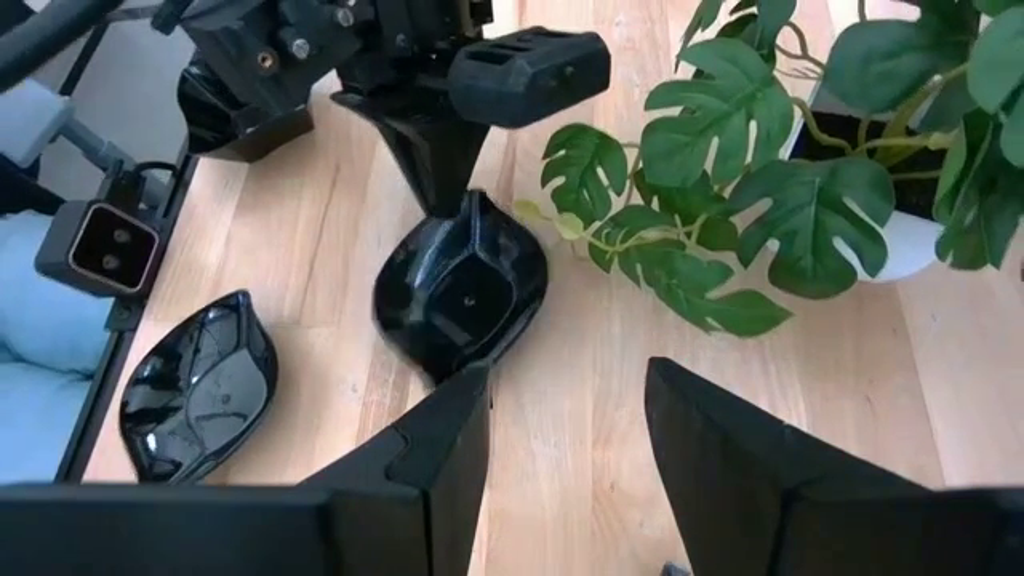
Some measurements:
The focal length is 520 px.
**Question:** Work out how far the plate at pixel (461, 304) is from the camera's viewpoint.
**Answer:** 25.2 cm.

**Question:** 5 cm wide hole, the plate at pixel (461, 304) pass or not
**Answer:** No.

